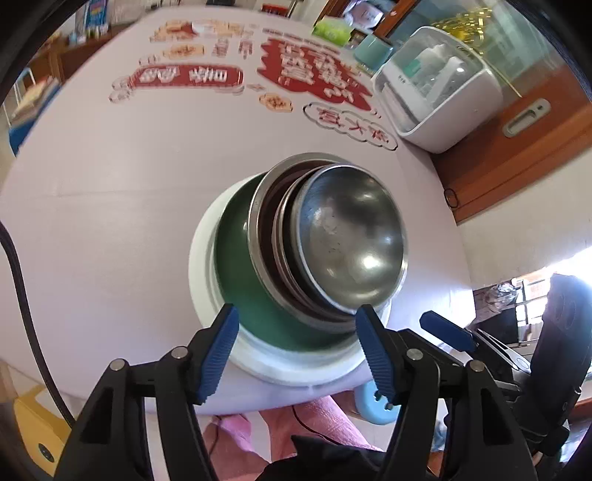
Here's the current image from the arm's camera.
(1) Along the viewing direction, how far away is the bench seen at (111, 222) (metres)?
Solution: 0.174
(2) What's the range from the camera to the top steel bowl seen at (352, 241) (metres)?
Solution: 0.163
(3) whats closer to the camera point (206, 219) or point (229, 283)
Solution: point (229, 283)
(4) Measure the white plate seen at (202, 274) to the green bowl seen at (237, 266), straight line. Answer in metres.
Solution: 0.037
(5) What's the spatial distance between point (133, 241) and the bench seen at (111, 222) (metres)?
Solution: 0.036
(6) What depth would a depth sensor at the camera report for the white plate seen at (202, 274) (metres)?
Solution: 0.182
